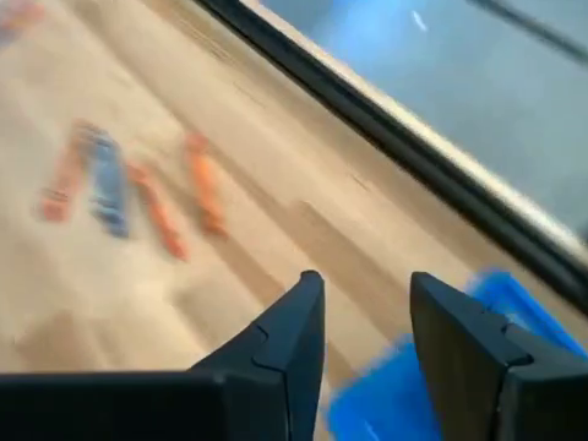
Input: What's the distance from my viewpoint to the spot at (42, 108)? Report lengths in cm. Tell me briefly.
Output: 36.3 cm, roughly.
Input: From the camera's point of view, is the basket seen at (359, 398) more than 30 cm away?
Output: no
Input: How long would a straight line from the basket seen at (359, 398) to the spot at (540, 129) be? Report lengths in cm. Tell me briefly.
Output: Straight line: 143.8 cm.
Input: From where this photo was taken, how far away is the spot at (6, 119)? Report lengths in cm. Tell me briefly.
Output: It's 36.3 cm away.
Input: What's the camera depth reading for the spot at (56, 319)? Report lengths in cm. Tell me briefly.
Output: Close to 27.6 cm.
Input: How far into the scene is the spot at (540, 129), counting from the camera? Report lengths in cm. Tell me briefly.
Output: 128.7 cm, roughly.
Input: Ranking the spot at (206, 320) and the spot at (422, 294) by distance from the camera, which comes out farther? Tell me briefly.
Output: Looks like the spot at (206, 320).
